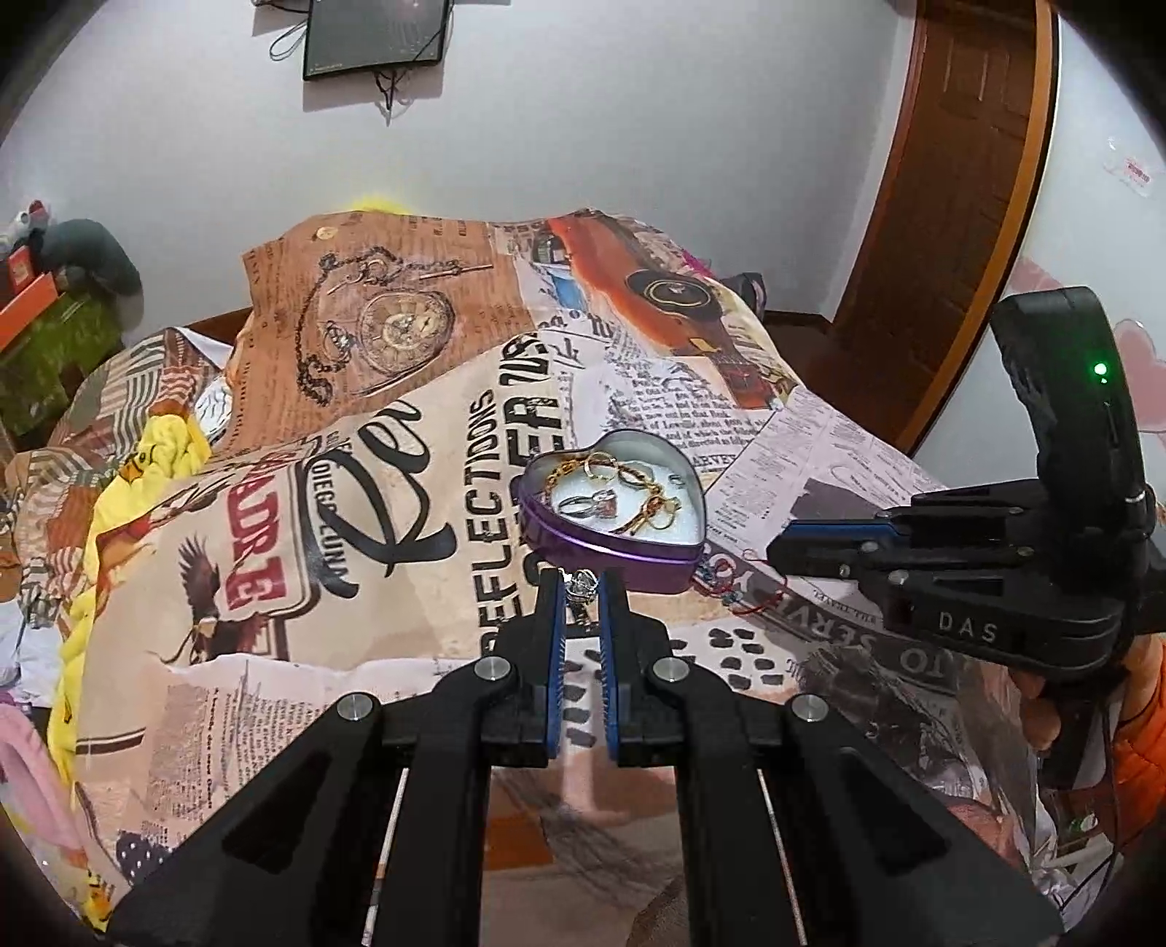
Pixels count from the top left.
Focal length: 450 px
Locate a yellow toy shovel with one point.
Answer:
I don't see the yellow toy shovel anywhere in the frame.
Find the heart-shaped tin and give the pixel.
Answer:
x=620, y=554
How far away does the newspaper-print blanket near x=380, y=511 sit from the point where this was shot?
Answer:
0.260 meters
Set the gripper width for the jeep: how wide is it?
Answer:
This photo doesn't show any jeep.
